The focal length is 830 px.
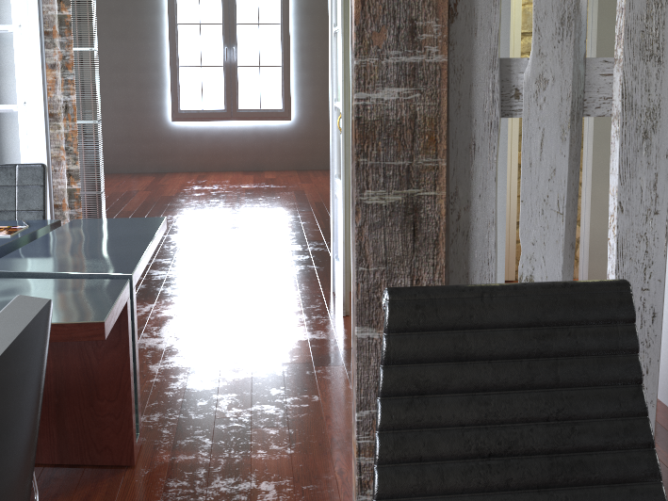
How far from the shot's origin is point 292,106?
36.7 feet

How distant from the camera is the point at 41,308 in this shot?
58 cm

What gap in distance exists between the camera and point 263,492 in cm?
281

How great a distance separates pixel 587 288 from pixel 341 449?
1891 mm

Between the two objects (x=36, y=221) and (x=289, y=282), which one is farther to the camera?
(x=289, y=282)

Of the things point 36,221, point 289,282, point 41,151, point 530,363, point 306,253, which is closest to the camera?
point 530,363

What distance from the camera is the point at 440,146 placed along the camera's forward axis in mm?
1589

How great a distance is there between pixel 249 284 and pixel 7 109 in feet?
5.90

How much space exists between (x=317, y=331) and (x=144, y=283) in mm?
1527

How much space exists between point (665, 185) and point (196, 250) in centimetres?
506

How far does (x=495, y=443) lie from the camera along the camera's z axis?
136 centimetres

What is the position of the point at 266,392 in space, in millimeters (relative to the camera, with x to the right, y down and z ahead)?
(-290, 606, 3646)

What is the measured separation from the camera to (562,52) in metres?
1.62

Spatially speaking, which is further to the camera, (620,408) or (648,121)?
(648,121)

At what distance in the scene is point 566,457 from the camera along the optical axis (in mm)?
1371

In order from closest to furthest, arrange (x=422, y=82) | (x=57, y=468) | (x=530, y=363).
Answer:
(x=530, y=363) < (x=422, y=82) < (x=57, y=468)

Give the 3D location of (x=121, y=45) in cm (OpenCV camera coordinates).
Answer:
(-279, -268, 1082)

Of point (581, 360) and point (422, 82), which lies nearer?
point (581, 360)

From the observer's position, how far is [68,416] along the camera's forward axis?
117 inches

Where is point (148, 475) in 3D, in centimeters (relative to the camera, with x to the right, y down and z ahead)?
(-63, 77, 294)

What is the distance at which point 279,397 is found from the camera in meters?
3.58

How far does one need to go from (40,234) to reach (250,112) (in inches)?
292

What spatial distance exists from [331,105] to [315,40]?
6.39m
